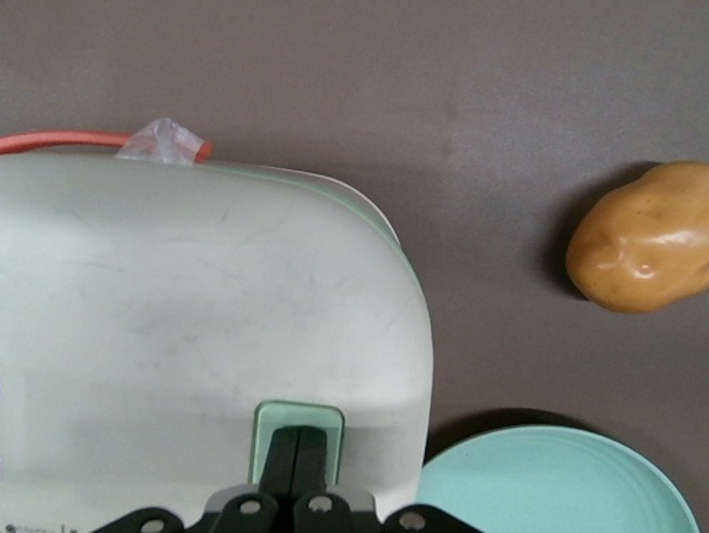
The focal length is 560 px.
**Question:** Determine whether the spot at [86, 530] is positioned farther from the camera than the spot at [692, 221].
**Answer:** No.

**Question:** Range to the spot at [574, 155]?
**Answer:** 31.9 cm.

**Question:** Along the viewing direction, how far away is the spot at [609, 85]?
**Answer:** 31.2 cm.

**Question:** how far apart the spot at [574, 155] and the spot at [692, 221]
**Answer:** 7.5 cm.

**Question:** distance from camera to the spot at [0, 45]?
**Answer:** 32.3 cm.

